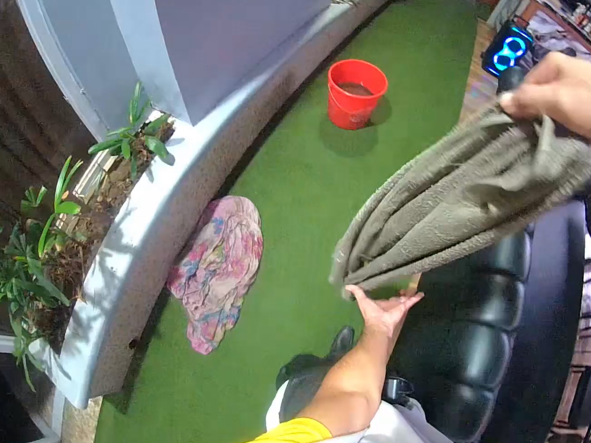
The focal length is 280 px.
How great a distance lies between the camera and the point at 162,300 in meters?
1.304

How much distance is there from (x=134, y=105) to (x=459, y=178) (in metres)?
1.106

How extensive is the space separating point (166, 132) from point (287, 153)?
0.721 metres

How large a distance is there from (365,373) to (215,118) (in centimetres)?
114.0

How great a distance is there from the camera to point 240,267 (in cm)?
135.5

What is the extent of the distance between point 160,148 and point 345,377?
0.999m

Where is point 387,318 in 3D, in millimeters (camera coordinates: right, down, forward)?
(185, 204, 539)

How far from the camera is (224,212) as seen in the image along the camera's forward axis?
4.797 feet

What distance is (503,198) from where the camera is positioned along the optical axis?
0.191 metres

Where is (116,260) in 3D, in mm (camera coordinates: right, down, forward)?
(-697, 140, 913)

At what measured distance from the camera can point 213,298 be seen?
50.37 inches

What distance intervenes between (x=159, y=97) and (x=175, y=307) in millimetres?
970

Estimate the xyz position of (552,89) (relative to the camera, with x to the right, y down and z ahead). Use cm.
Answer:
(16.9, -9.6, 11.4)

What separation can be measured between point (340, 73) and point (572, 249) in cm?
163.6

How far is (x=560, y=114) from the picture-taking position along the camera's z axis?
113mm

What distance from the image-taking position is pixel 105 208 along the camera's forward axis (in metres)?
0.983

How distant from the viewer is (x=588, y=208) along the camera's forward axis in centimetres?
112.5

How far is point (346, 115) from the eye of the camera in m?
1.530
